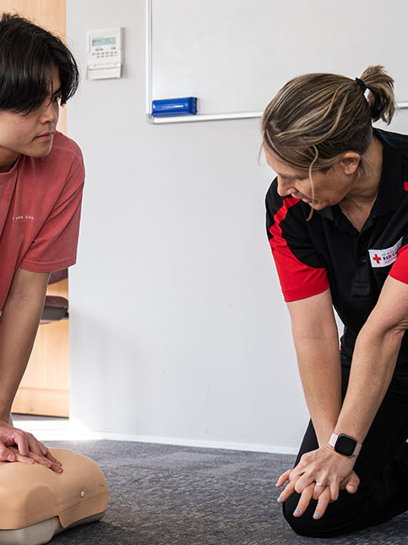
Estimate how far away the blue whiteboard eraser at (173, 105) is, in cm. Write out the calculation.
Edges: (151, 109), (197, 105)
Physical size ≈ 14.1 cm
Size in pixels = √((197 − 151)² + (109 − 105)²) = 46 px
Focal length ≈ 910 px
Depth = focal length × physical size ÷ size in pixels = 910 × 14.1 ÷ 46 = 278.9 cm
